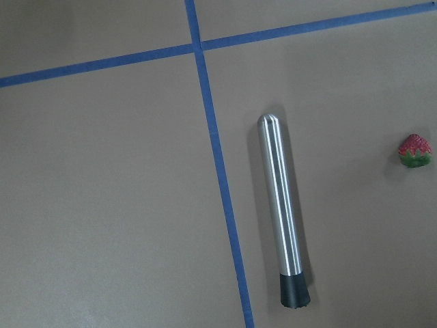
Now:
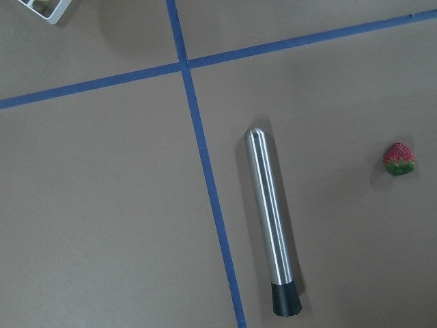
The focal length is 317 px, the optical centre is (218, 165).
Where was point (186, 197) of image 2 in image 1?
[196, 183]
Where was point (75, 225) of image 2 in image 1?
[80, 209]
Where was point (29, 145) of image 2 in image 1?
[34, 125]
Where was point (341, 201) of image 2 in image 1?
[353, 192]
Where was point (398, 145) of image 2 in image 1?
[415, 136]
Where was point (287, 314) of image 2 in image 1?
[295, 306]
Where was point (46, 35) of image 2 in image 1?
[54, 11]
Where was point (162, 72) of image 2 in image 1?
[175, 53]
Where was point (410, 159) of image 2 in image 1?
[427, 151]
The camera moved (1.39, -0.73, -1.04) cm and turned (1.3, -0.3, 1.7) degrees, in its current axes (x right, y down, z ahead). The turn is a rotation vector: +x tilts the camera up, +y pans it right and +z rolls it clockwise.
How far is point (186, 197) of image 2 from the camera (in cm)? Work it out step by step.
Same point in image 1: (196, 183)
Lens distortion: small
Without the rotation = (196, 183) rotated by (-1.3, 0.3, -1.7) degrees = (198, 191)
Parallax in x = 198 - 186 = 12 px
Pixels from centre = 198 - 218 = -20 px
Depth = (focal length * move right - pixels from centre * move ahead) / parallax = (317 * 1.39 - (-20) * (-1.04)) / 12 = (440.63 - 20.8) / 12 = 419.83 / 12 = 35.0 cm
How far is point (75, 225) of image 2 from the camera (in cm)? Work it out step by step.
Same point in image 1: (80, 209)
Lens distortion: small
Without the rotation = (80, 209) rotated by (-1.3, 0.3, -1.7) degrees = (83, 220)
Parallax in x = 83 - 75 = 8 px, too small to triangulate
Depth by eye ≈ 35.6 cm
